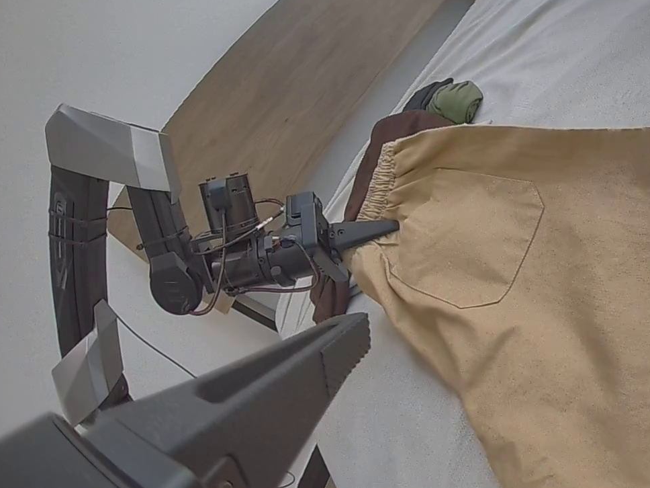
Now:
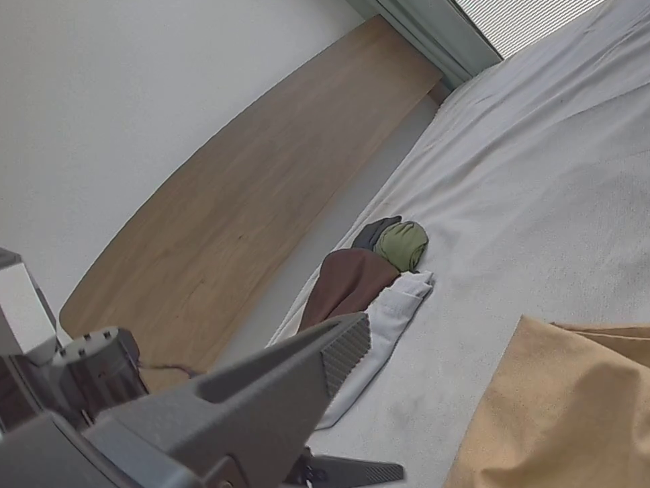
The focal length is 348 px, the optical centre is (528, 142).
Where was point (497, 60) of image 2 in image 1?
out of view
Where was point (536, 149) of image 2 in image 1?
[597, 0]
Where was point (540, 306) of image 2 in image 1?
[616, 127]
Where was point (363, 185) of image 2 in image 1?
[407, 66]
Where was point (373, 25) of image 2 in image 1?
out of view
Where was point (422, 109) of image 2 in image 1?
out of view
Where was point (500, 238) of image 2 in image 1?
[565, 78]
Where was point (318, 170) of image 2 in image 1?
[362, 51]
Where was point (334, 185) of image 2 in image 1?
[378, 66]
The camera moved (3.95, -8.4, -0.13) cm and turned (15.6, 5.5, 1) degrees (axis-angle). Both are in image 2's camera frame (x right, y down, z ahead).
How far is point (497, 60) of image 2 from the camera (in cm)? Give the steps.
Match in image 1: out of view, so can't triangulate
Estimated depth ≈ 139.9 cm
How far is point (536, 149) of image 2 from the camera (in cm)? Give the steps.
Match in image 1: (597, 0)
Lens distortion: too large to triangulate
Estimated depth ≈ 55.5 cm
